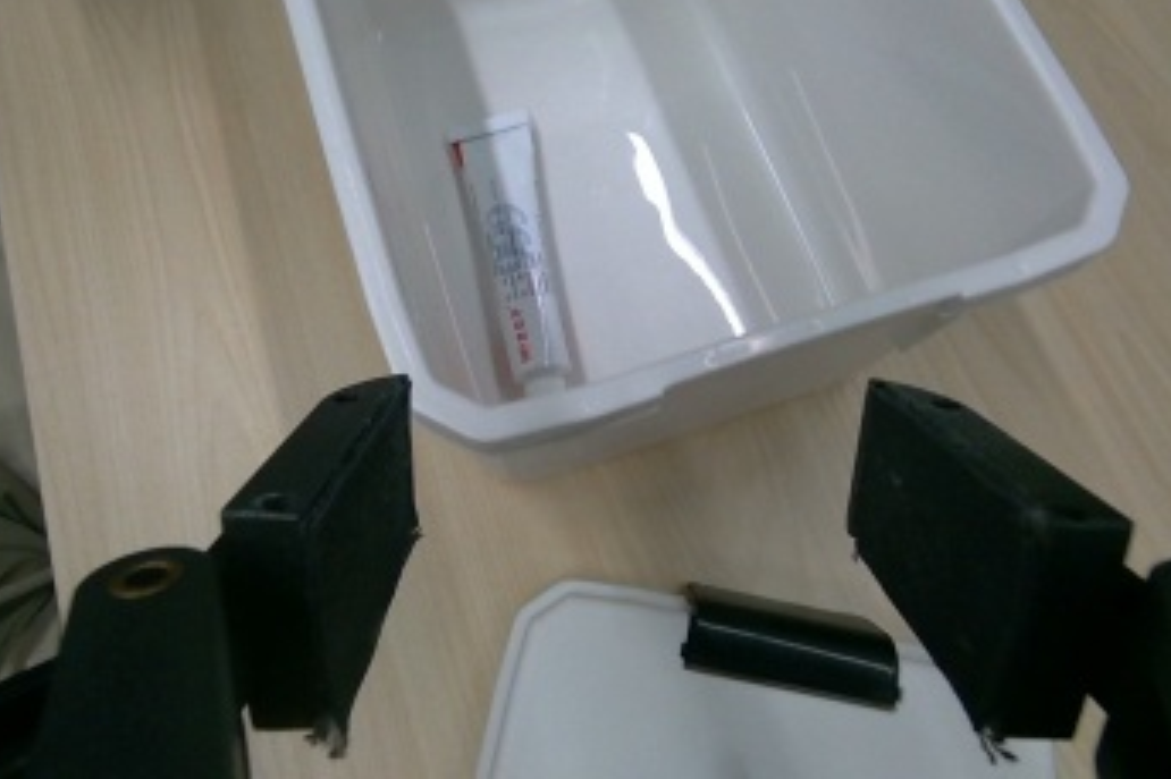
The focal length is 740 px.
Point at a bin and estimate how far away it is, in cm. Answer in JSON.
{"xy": [893, 117], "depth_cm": 24.7}
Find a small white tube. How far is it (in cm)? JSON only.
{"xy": [515, 246], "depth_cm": 30.5}
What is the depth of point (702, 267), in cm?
30.7
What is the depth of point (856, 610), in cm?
26.9
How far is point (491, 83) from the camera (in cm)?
33.2
